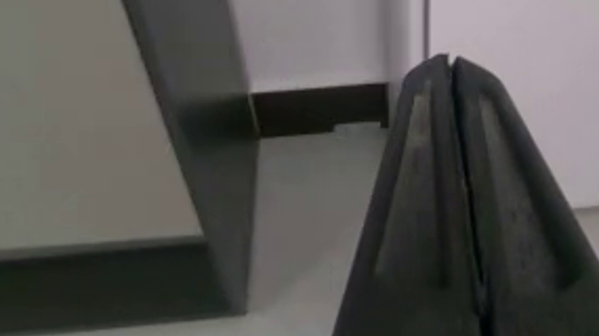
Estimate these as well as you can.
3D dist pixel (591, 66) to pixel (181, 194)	13 inches.
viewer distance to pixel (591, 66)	18 inches.
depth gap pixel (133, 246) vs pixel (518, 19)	7 inches.
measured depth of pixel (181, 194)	22 inches.
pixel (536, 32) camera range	17 inches.
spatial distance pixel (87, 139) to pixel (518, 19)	12 inches.
